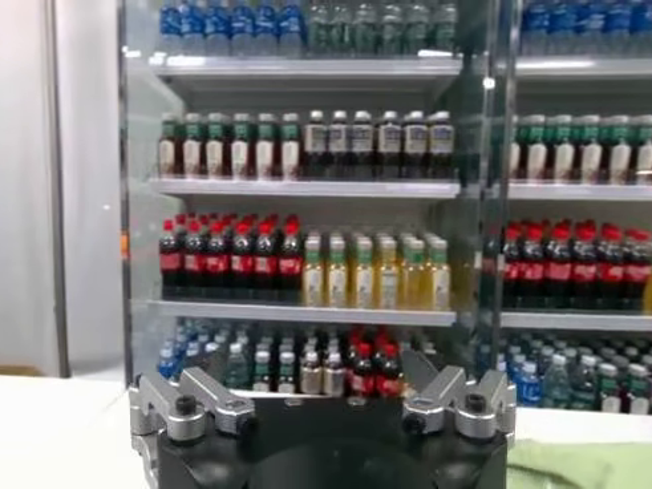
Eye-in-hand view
Between the point at [27, 300] and the point at [262, 161], the lens is nearest to the point at [262, 161].
The vector from the point at [262, 161] to the point at [624, 120] has a length of 1.02 m.
Going straight from the point at [223, 47] to the point at [345, 243] covers 0.68 m.
Measured from the camera, the point at [433, 229] is 1.49 m away.
Seen from the camera, the point at [345, 243] lies at a depth of 1.33 m.
In camera coordinates, the point at [624, 120] has a depth of 1.29 m.
Measured from the camera, the point at [590, 347] is 1.46 m away.
